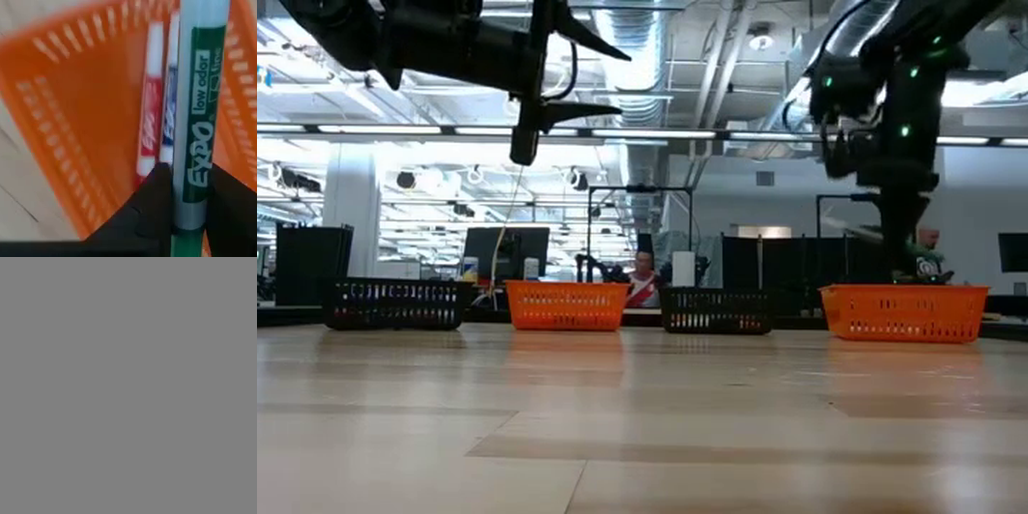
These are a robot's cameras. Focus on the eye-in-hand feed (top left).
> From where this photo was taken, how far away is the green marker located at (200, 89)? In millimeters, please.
71 mm
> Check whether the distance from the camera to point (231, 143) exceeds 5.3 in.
Yes
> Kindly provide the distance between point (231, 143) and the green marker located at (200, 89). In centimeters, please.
14.1 cm
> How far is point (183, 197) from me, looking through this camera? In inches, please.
3.2 in
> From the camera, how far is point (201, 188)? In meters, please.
0.081 m
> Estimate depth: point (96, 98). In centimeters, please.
19.1 cm
